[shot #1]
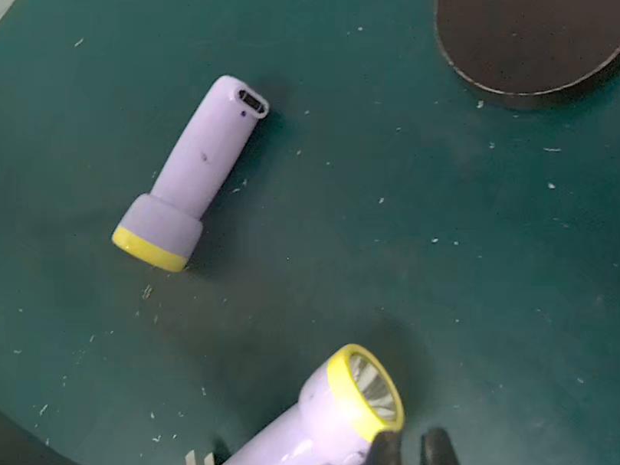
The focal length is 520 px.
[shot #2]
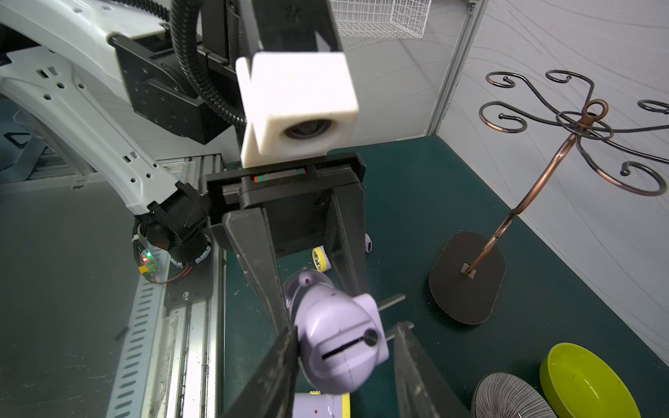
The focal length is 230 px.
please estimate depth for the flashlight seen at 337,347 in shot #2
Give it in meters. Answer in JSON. {"estimate_m": 0.097}
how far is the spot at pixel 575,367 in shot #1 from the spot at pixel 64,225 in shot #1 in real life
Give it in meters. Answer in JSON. {"estimate_m": 0.377}
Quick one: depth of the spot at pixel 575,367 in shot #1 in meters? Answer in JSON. {"estimate_m": 0.239}
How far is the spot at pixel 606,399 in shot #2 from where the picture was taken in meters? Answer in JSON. {"estimate_m": 0.362}
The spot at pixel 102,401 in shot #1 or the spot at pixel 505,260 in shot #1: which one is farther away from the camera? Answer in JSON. {"estimate": "spot at pixel 102,401 in shot #1"}
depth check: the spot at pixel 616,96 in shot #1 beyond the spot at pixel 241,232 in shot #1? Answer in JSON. {"estimate": false}
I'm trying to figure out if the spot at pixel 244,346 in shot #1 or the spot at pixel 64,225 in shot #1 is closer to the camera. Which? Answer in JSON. {"estimate": "spot at pixel 244,346 in shot #1"}
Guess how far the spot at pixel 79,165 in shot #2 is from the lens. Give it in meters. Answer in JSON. {"estimate_m": 0.561}
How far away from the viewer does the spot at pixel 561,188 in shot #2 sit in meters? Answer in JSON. {"estimate_m": 0.539}
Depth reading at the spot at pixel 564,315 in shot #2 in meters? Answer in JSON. {"estimate_m": 0.472}
